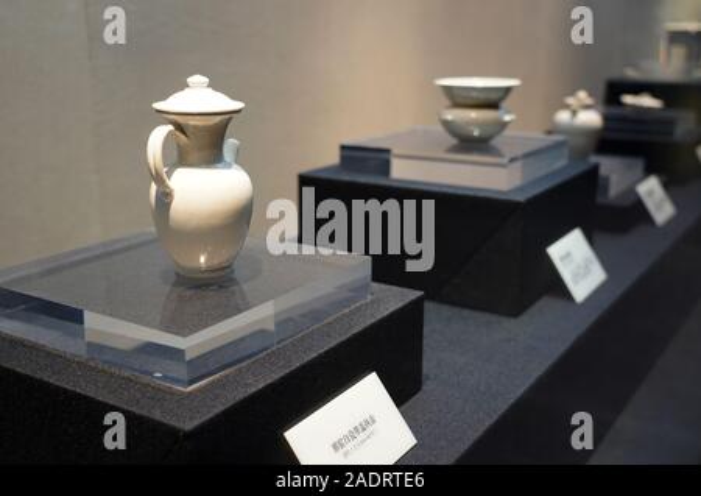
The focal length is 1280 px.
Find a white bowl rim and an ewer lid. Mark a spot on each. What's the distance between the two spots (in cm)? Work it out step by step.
White bowl rim: at (477, 81), depth ≈ 195.3 cm
Ewer lid: at (198, 100), depth ≈ 138.8 cm
Gap in the image plane ≈ 37.1 cm
Depth gap = 195.3 − 138.8 = 56.5 cm
Distance = √(gap in the image plane² + depth gap²) = √(37.1² + 56.5²) = 67.6 cm
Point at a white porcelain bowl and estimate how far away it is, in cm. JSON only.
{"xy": [477, 91], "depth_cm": 191.3}
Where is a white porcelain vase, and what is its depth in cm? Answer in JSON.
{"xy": [200, 181], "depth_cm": 139.2}
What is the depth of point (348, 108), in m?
2.144
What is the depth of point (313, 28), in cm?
201.0
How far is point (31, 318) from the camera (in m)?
1.417
